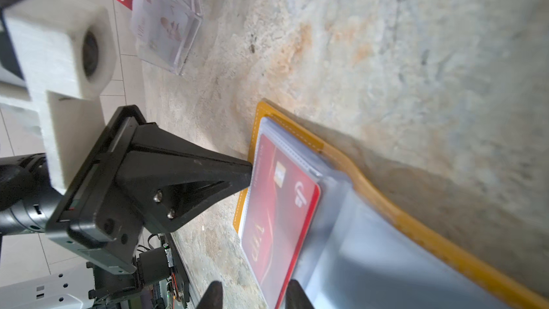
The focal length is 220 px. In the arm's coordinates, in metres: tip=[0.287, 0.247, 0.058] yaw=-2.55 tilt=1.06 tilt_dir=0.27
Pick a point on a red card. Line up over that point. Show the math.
Red card: pixel (273, 215)
Spot straight below the gripper: (293, 272)
Gap right in the image: about -0.020 m
Gap up in the image: about 0.021 m
Image right, in the arm's axes = (cos(yaw), sin(yaw)) = (cos(-2.55), sin(-2.55)) = (-0.830, -0.558)
Image up, in the arm's axes = (-sin(yaw), cos(yaw)) = (0.558, -0.830)
Move = gap right * image right + gap up * image up = -0.020 * (-0.830, -0.558) + 0.021 * (0.558, -0.830) = (0.028, -0.006) m
Goal = tip + move = (0.287, 0.247) + (0.028, -0.006) = (0.315, 0.241) m
Length of the move = sqrt(0.028^2 + (-0.006)^2) = 0.029 m
Already lined up (within 0.02 m)? 0.029 >= 0.02, so no
